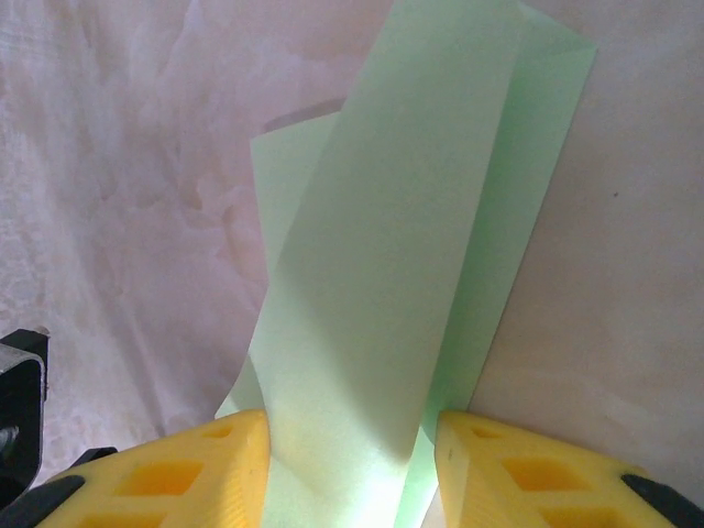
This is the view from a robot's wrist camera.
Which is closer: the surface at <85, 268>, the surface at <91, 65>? surface at <91, 65>
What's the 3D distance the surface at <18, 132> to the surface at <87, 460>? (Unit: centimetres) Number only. 22.9
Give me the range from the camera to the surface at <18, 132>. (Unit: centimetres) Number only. 27.3
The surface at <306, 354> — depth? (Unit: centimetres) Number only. 11.7
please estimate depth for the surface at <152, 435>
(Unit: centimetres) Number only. 20.6
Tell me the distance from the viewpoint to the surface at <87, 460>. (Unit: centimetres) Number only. 15.4
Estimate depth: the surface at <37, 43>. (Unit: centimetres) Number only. 22.2
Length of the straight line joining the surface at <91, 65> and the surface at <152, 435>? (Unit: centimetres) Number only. 17.0
